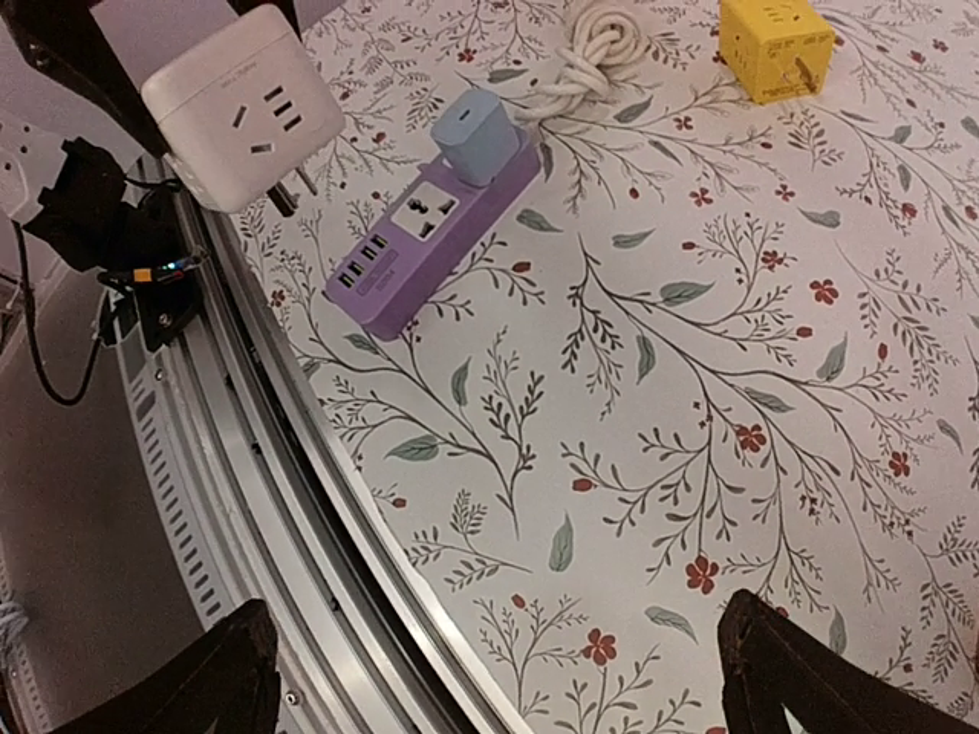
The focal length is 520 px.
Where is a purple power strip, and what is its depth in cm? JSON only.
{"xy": [439, 217], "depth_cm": 30.3}
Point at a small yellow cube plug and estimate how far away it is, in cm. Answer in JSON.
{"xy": [776, 42], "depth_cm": 24.5}
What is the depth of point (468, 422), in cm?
29.2
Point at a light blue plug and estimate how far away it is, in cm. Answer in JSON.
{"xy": [474, 133], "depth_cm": 26.6}
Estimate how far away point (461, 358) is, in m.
0.305
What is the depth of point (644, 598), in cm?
23.7
